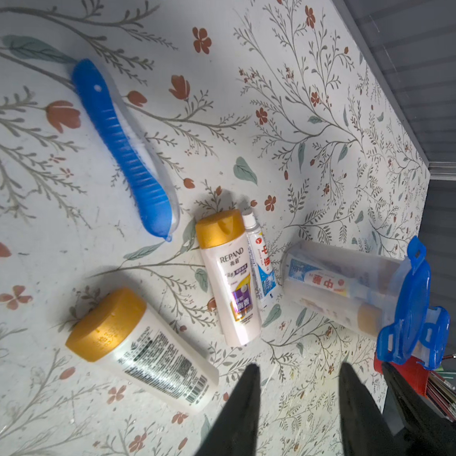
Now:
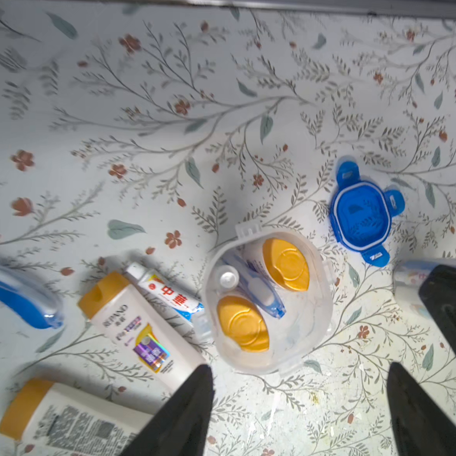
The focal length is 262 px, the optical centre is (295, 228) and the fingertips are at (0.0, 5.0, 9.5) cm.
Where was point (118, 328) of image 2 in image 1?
[230, 267]
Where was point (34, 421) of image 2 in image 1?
[129, 340]
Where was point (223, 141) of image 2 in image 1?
[323, 145]
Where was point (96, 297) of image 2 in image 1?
[226, 229]
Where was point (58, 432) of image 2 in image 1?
[146, 360]
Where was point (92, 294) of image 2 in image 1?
[222, 224]
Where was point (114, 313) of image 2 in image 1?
[233, 252]
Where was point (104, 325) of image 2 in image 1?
[220, 260]
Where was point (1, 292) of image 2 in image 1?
[141, 174]
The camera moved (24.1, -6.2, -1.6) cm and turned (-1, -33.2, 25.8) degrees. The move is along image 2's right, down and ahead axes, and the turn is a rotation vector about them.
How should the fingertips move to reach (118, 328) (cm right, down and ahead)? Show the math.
Match in image 1: (230, 267)
Lens distortion: small
Without the rotation = (230, 267) rotated by (1, 33.2, -25.8) degrees = (405, 254)
Shift in x = 405 - 118 = 287 px
Pixels from centre = 405 - 295 = 110 px
Depth = (focal length · move right - pixels from centre · move ahead) / shift = (262 · 24.1 - 110 · (-1.6)) / 287 = (6314.2 - (-176)) / 287 = 6490.2 / 287 = 22.6 cm
Right of the camera ≈ -15.3 cm
Down from the camera ≈ 8.1 cm
From the fingertips = (right, down, depth) - fingertips = (-15.3, 8.1, 22.6) - (0.0, 5.0, 9.5) = (-15.3, 3.1, 13.1) cm
Would closing now pinch that exact spot? no
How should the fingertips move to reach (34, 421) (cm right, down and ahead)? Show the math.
Match in image 1: (129, 340)
Lens distortion: small
Without the rotation = (129, 340) rotated by (1, 33.2, -25.8) degrees = (349, 345)
Shift in x = 349 - 34 = 315 px
Pixels from centre = 349 - 295 = 54 px
Depth = (focal length · move right - pixels from centre · move ahead) / shift = (262 · 24.1 - 54 · (-1.6)) / 315 = (6314.2 - (-86.4)) / 315 = 6400.6 / 315 = 20.3 cm
Right of the camera ≈ -20.3 cm
Down from the camera ≈ 14.1 cm
From the fingertips = (right, down, depth) - fingertips = (-20.3, 14.1, 20.3) - (0.0, 5.0, 9.5) = (-20.3, 9.1, 10.8) cm
Would closing now pinch that exact spot? no
